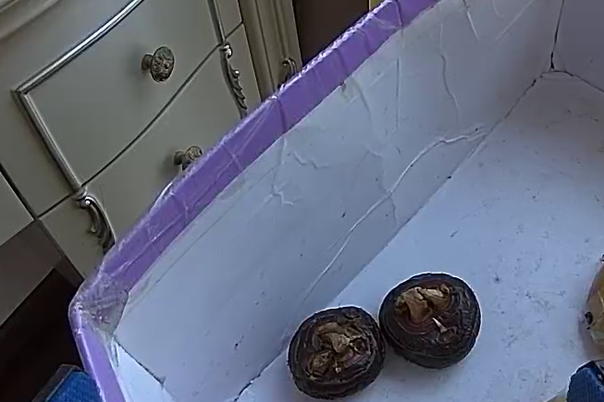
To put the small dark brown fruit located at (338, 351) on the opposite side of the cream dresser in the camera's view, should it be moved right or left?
left
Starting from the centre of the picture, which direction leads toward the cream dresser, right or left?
left
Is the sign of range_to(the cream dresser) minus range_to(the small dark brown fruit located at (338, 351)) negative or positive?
positive
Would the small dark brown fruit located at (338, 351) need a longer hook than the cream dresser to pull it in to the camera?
no
